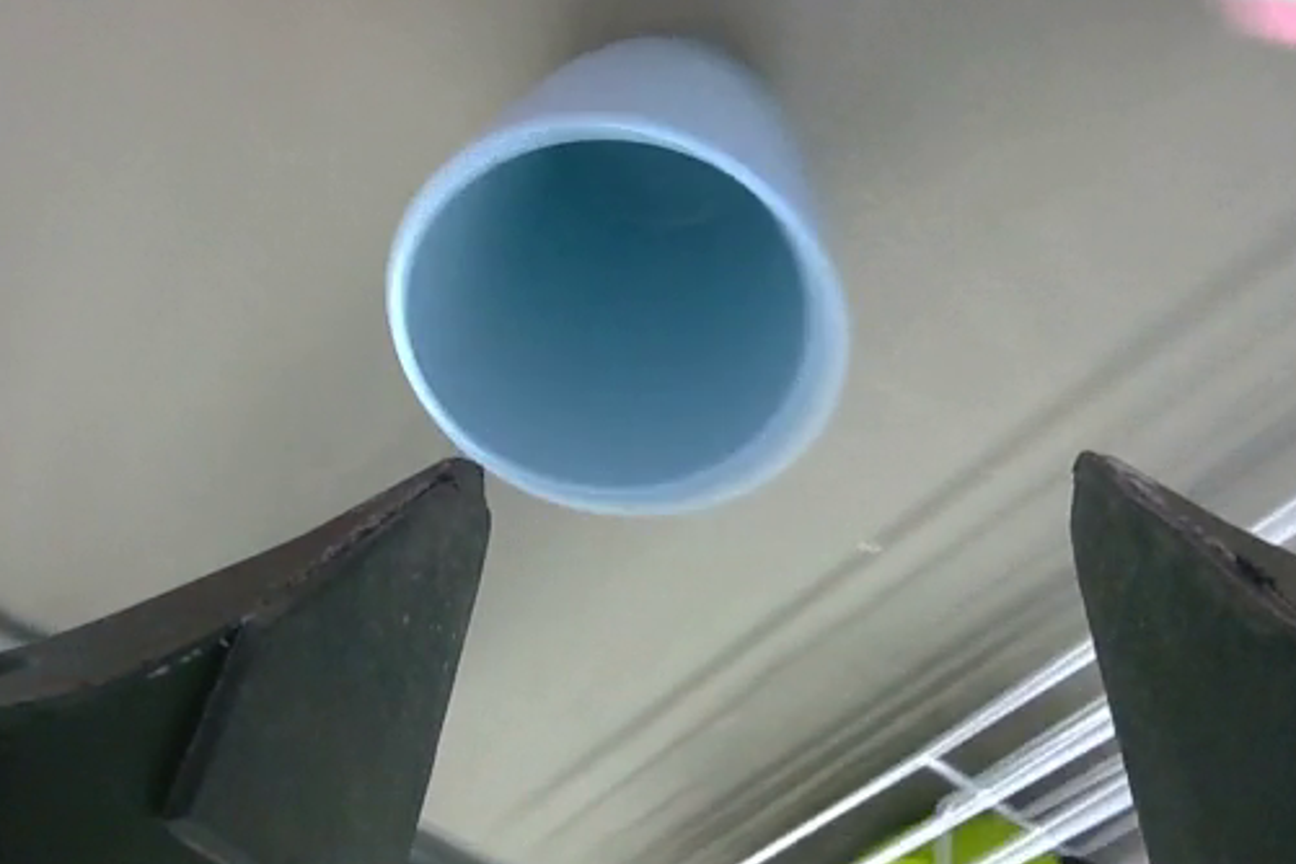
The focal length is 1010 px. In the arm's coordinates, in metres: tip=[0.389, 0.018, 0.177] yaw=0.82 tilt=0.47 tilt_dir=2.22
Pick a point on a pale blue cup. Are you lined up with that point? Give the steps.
Pale blue cup: at (619, 311)
Where the gripper would land: (737, 221)
Offset right in the image ≈ -0.030 m
Offset up in the image ≈ -0.013 m
Image right, in the arm's axes = (cos(yaw), sin(yaw)) = (cos(0.82), sin(0.82)) = (0.682, 0.731)
Image up, in the arm's axes = (-sin(yaw), cos(yaw)) = (-0.731, 0.682)
Move = offset right * image right + offset up * image up = -0.030 * (0.682, 0.731) + (-0.013) * (-0.731, 0.682) = (-0.011, -0.031) m
New position = tip + move = (0.389, 0.018) + (-0.011, -0.031) = (0.378, -0.013) m
Distance to move = sqrt((-0.011)^2 + (-0.031)^2) = 0.033 m
Lined up (within 0.02 m)? 0.033 >= 0.02, so no
